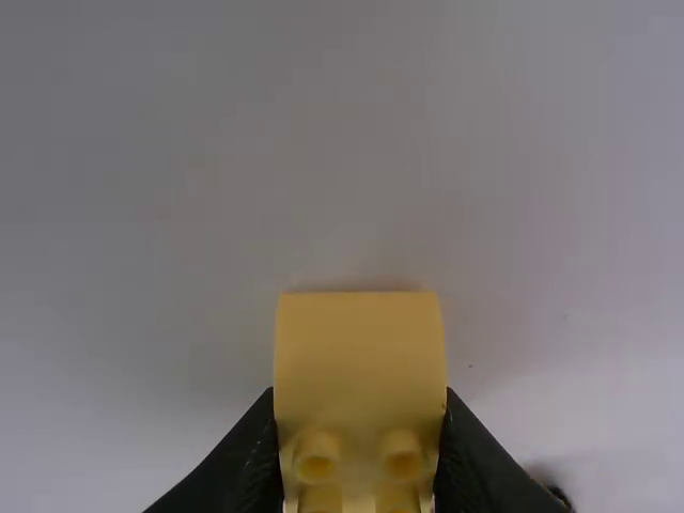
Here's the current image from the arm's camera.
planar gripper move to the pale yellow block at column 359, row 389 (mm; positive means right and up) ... 1, 18
